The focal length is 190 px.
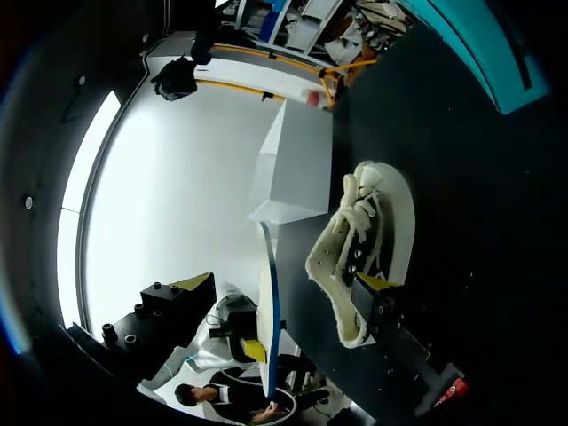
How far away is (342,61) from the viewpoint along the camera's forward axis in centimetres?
164.8

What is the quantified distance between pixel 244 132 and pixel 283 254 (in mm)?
1429

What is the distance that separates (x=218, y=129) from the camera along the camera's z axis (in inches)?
63.59

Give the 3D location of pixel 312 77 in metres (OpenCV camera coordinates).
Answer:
(0.334, -1.591, 1.813)

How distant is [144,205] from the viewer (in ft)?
4.337

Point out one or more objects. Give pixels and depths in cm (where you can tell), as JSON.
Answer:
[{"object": "shoe", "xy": [368, 240], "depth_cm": 19.4}, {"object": "insole", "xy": [269, 302]}]

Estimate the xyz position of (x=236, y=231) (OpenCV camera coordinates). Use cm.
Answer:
(-41.2, 17.4, 155.3)

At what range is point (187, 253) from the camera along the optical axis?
54.99 inches

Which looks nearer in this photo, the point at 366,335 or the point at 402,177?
the point at 366,335

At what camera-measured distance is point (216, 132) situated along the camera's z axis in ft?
5.271

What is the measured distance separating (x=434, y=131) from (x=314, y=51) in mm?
2486

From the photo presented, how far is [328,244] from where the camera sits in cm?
24.7

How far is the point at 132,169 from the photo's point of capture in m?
1.309

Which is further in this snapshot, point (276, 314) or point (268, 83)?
point (268, 83)

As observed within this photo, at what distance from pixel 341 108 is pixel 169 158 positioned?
5.235ft

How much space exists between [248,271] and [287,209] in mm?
1253

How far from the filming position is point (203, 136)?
5.138 feet

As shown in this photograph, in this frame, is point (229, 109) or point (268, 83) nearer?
point (229, 109)
